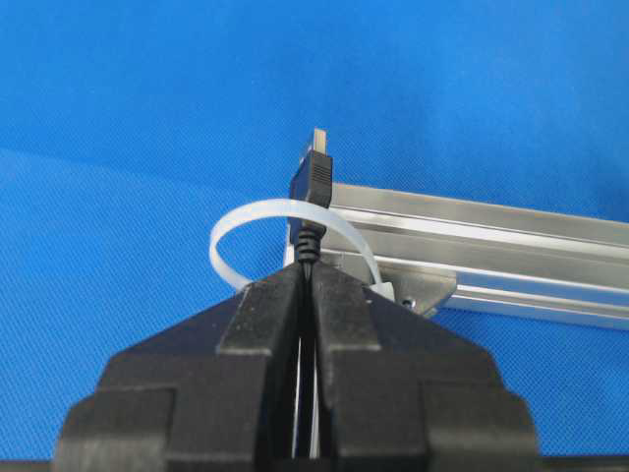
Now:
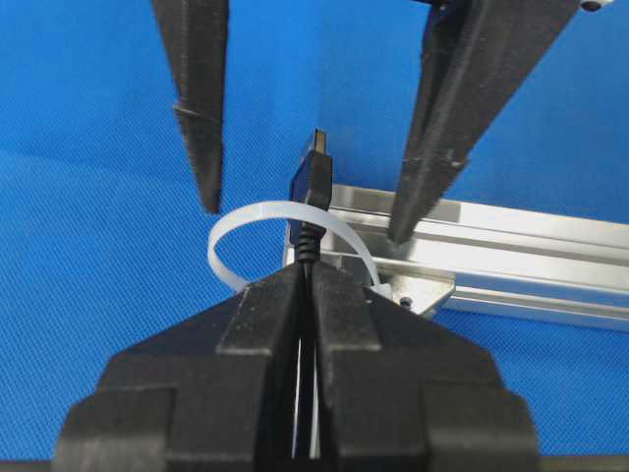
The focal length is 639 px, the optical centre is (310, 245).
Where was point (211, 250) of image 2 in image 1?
[213, 249]
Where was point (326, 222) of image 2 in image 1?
[327, 221]
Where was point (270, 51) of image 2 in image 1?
[271, 50]
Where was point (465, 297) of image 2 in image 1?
[466, 296]
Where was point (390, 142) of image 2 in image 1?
[392, 141]
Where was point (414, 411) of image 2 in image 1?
on the gripper
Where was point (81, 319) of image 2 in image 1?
[82, 317]
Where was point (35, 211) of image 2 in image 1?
[36, 210]
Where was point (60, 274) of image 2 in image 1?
[61, 273]
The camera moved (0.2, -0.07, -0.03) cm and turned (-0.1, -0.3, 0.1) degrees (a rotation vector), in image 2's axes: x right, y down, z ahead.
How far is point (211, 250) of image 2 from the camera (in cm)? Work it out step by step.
In image 1: (213, 249)
Lens distortion: small
With the camera's turn undone = (213, 249) rotated by (0.1, 0.3, -0.1) degrees = (216, 248)
Disparity in x = 216 - 211 = 5 px, too small to triangulate
Estimated depth ≈ 16.7 cm
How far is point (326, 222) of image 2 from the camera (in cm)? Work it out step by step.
In image 1: (327, 221)
Lens distortion: small
With the camera's turn undone = (327, 221) rotated by (0.1, 0.3, -0.1) degrees = (330, 220)
Disparity in x = 330 - 326 = 4 px, too small to triangulate
Estimated depth ≈ 16.4 cm
